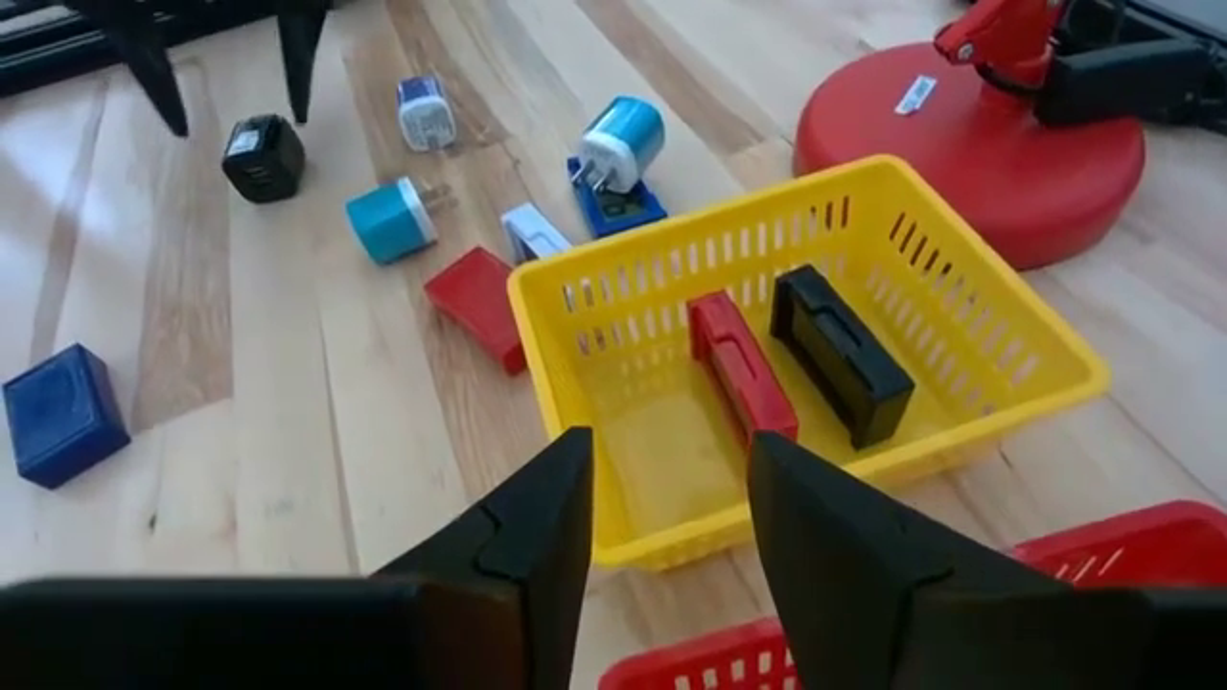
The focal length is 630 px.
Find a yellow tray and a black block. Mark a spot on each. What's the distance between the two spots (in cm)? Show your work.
Yellow tray: at (997, 328), depth ≈ 20.0 cm
Black block: at (840, 353), depth ≈ 21.1 cm
Gap across the image ≈ 4.8 cm
Depth gap = 21.1 - 20.0 = 1.1 cm
Distance = √(gap across the image² + depth gap²) = √(4.8² + 1.1²) = 4.9 cm
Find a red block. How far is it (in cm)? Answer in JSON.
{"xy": [740, 368], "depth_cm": 21.1}
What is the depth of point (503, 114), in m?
0.39
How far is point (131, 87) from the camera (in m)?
0.48
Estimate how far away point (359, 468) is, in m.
0.25
